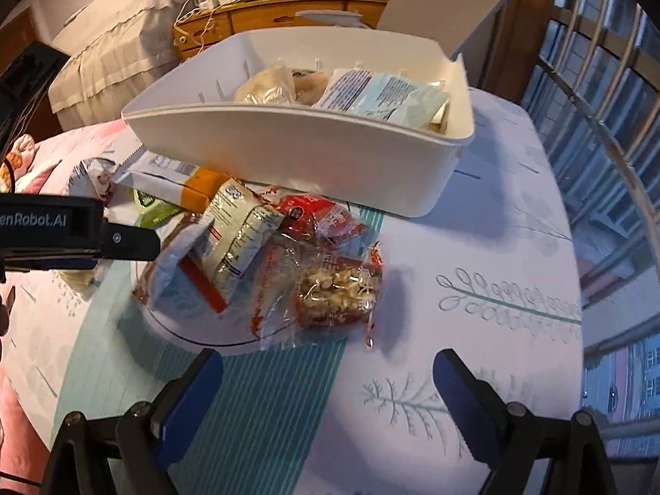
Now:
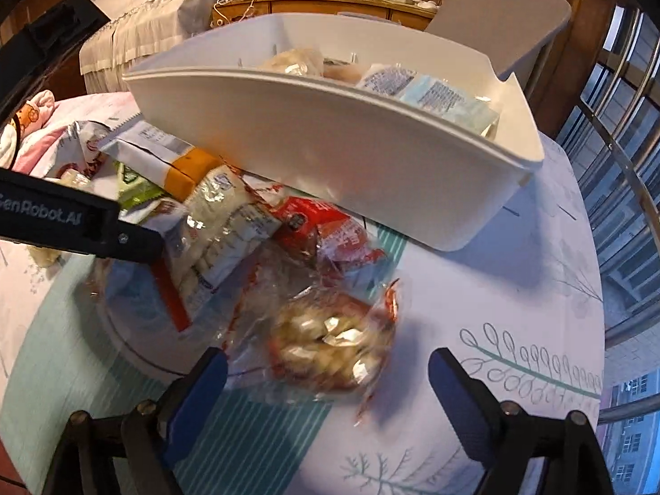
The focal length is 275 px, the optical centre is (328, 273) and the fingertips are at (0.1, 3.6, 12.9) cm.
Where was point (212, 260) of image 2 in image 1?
[237, 252]
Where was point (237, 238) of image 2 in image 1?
[254, 232]
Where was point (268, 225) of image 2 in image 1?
[276, 219]
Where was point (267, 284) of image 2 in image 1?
[282, 262]
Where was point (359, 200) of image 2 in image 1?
[341, 190]
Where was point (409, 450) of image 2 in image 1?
[410, 373]
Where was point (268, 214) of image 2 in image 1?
[274, 211]
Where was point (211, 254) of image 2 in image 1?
[235, 248]
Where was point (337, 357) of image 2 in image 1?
[345, 297]
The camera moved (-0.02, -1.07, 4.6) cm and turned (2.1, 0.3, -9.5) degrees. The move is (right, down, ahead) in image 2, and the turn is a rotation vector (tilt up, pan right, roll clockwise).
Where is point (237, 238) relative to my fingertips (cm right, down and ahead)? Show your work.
Same point in image 1: (254, 232)
Lens distortion: small
With the camera's turn undone = (254, 232) rotated by (-2.1, -0.3, 9.5) degrees = (260, 230)
Shift in x = 260 - 237 = 23 px
Pixels from centre = 260 - 328 = -68 px
Depth = (focal length * move right - pixels from centre * move ahead) / shift = (275 * (-0.02) - (-68) * 4.6) / 23 = (-5.5 - (-312.8)) / 23 = 307.3 / 23 = 13.4 cm
Right of the camera ≈ -4.6 cm
Down from the camera ≈ -1.8 cm
Offset = (right, down, depth) - fingertips = (-4.6, -1.8, 13.4) - (0.1, 3.6, 12.9) = (-4.7, -5.4, 0.5) cm
Between the fingers? no
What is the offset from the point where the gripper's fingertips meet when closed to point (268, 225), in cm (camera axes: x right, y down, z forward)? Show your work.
Same point in image 1: (276, 219)
Lens distortion: small
With the camera's turn undone = (276, 219) rotated by (-2.1, -0.3, 9.5) degrees = (284, 221)
Shift in x = 284 - 268 = 16 px
Pixels from centre = 284 - 328 = -44 px
Depth = (focal length * move right - pixels from centre * move ahead) / shift = (275 * (-0.02) - (-44) * 4.6) / 16 = (-5.5 - (-202.4)) / 16 = 196.9 / 16 = 12.3 cm
Right of the camera = (x - centre x) * depth / focal length = (268 - 328) * 12.3 / 275 = -2.7 cm
Down from the camera = (y - centre y) * depth / focal length = (225 - 273) * 12.3 / 275 = -2.1 cm
Offset = (right, down, depth) - fingertips = (-2.7, -2.1, 12.3) - (0.1, 3.6, 12.9) = (-2.8, -5.7, -0.6) cm
Between the fingers? no
